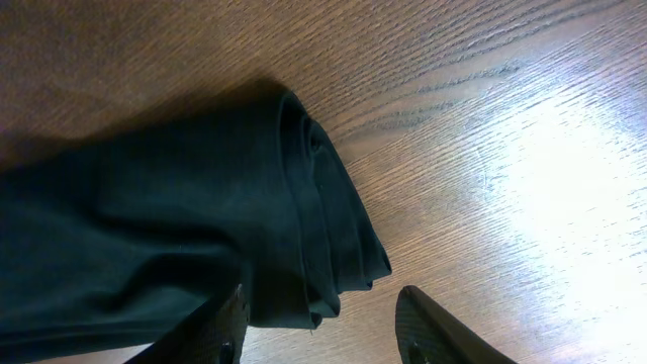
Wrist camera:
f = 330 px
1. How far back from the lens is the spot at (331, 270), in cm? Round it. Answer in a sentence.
The camera is separated from the spot at (331, 270) by 20 cm.
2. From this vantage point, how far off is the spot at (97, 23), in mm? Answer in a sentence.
The spot at (97, 23) lies at roughly 157 mm from the camera.
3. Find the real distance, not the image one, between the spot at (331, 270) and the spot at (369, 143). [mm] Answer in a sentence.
The vector from the spot at (331, 270) to the spot at (369, 143) has a length of 80 mm.
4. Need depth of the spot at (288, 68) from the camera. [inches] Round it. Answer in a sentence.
Relative to the camera, the spot at (288, 68) sits at a depth of 6 in.
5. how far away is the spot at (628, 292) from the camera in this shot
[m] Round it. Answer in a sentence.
Measured from the camera, the spot at (628, 292) is 0.22 m away.
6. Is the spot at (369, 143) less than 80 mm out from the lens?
no
